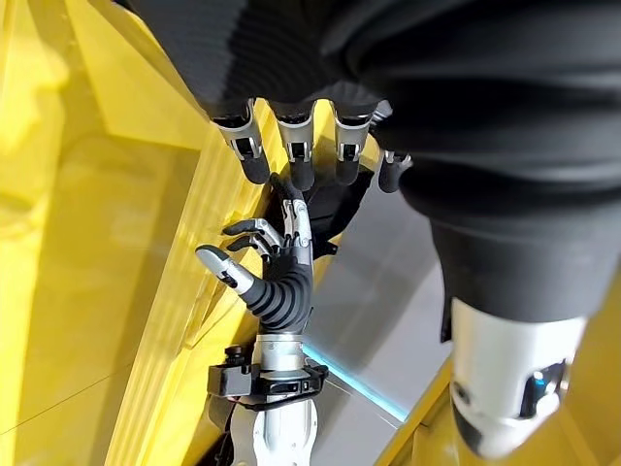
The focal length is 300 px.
Input: distance from camera to pixel 305,317, in cm? Number only.
Output: 25.8
Input: distance from camera to pixel 494,134, in cm? Number only.
Output: 4.4
Input: distance from camera to pixel 72,177, in cm? Number only.
Output: 44.0
Input: distance from camera to pixel 287,135, in cm? Number only.
Output: 14.8
Input: distance from camera to pixel 193,44, in cm? Number only.
Output: 6.7
Input: distance from camera to pixel 576,155, in cm? Number only.
Output: 4.2
Input: depth from camera for pixel 412,357
Measure in cm. Number only.
Output: 91.6
